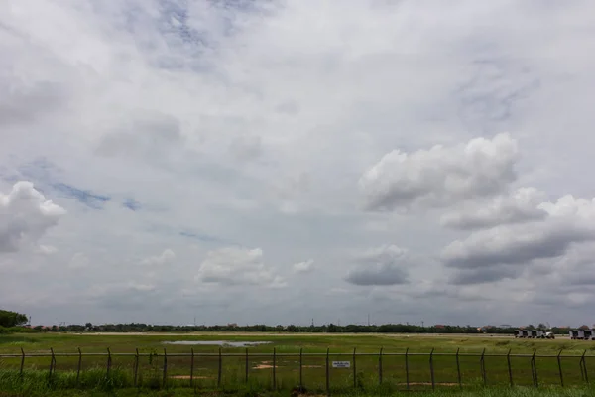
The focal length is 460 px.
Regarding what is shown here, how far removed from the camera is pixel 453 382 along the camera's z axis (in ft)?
107

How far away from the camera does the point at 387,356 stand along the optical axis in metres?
57.5

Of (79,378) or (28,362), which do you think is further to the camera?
(28,362)

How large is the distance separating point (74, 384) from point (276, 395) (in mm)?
11672

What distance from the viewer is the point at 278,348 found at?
6706 centimetres

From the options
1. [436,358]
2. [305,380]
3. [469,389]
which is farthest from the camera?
[436,358]

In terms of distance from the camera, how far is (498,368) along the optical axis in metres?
43.7

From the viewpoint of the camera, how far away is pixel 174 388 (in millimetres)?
26125

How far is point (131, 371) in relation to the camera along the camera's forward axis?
1113 inches

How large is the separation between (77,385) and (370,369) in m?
25.1

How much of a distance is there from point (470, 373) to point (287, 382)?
20.0m

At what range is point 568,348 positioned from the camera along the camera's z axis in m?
68.4

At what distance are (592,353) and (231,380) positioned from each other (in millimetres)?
48679

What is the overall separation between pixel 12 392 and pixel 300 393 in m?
15.6

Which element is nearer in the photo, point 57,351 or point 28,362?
point 28,362

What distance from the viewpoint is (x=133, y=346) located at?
78625mm

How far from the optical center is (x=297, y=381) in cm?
2880

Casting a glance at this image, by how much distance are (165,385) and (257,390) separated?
5351 millimetres

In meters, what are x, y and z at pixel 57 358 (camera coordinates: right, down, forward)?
(-29.02, 19.33, 55.34)

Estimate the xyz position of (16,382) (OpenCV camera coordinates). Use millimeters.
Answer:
(-15825, 10355, 25812)

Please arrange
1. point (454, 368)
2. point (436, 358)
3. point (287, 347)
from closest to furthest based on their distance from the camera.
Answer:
point (454, 368), point (436, 358), point (287, 347)

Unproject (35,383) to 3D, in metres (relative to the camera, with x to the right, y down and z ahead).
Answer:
(-14.82, 10.45, 25.91)
